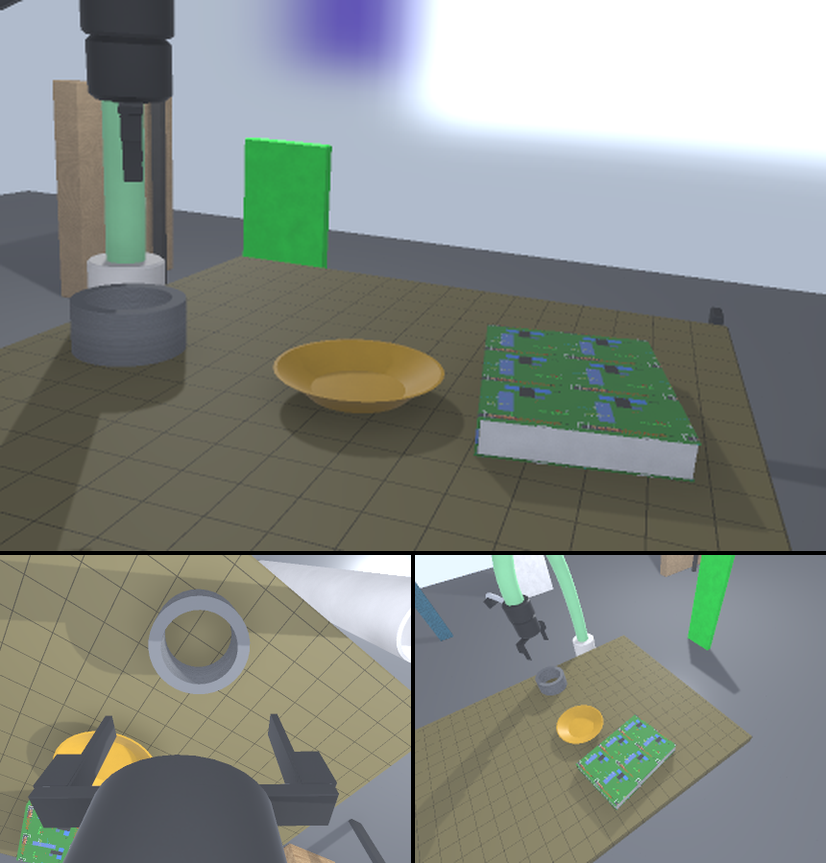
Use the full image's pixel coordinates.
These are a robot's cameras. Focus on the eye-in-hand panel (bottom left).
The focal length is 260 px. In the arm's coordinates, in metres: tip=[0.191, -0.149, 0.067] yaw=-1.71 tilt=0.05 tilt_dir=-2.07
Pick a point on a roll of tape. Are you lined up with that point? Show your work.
Roll of tape: at (201, 674)
Going straight down, the gripper lands at: (191, 641)
Error right in the picture ≈ 0.010 m
Error up in the picture ≈ -0.032 m
Picture right, in the arm's axes = (cos(yaw), sin(yaw)) = (cos(-1.71), sin(-1.71)) = (-0.139, -0.990)
Picture up, in the arm's axes = (-sin(yaw), cos(yaw)) = (0.990, -0.139)
Move = error right × picture right + error up × picture up = 0.010 × (-0.139, -0.990) + (-0.032) × (0.990, -0.139) = (-0.033, -0.005) m
New position = tip + move = (0.191, -0.149) + (-0.033, -0.005) = (0.158, -0.154) m
Length of the move = √((-0.033)² + (-0.005)²) = 0.033 m
Lined up (within 0.02 m)? 0.033 ≥ 0.02, so no
